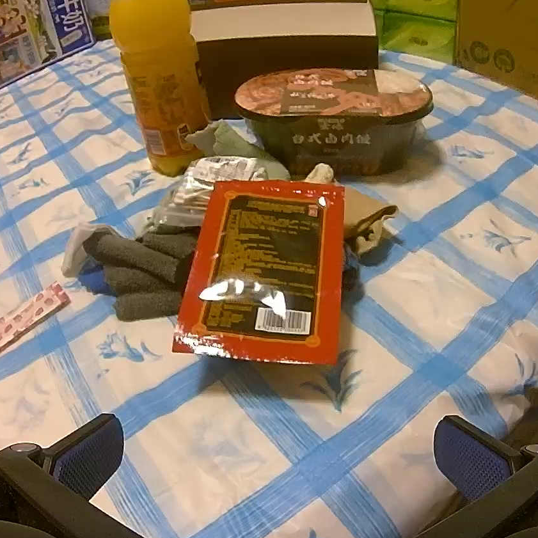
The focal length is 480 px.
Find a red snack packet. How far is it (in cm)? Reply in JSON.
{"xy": [263, 272], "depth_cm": 34.2}
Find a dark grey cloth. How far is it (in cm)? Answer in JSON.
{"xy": [153, 266], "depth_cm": 39.2}
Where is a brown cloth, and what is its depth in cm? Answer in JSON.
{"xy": [366, 221], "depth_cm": 40.4}
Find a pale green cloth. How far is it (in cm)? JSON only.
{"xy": [224, 141], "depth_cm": 48.8}
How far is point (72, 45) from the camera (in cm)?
97.1
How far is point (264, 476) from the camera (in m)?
0.29
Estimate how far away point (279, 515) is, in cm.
27.3
